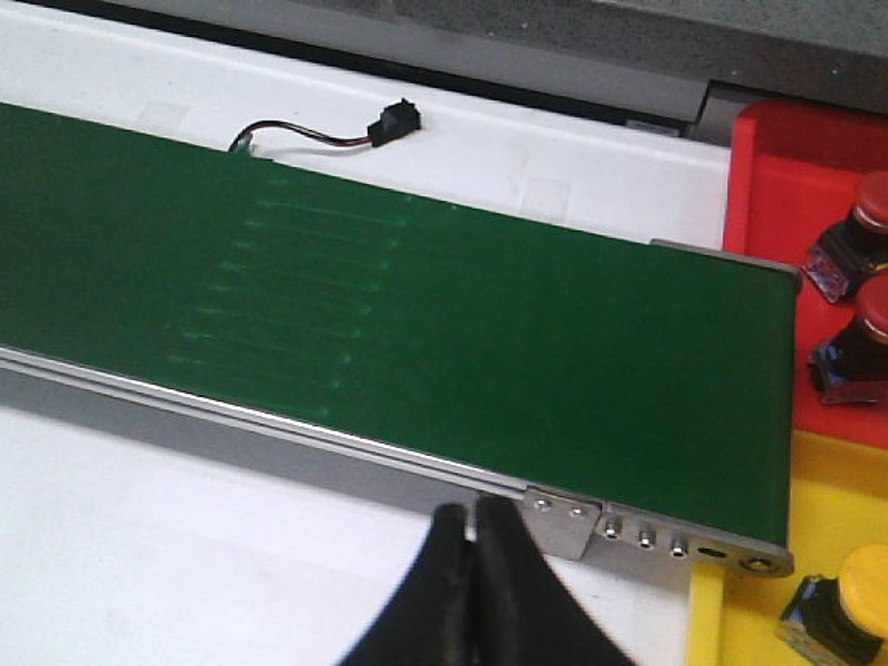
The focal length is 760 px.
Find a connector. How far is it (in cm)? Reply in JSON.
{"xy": [399, 119], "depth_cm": 53.9}
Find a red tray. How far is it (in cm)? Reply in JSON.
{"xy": [803, 155], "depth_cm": 52.9}
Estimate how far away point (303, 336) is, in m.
0.362
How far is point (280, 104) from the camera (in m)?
0.561
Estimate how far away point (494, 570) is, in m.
0.090
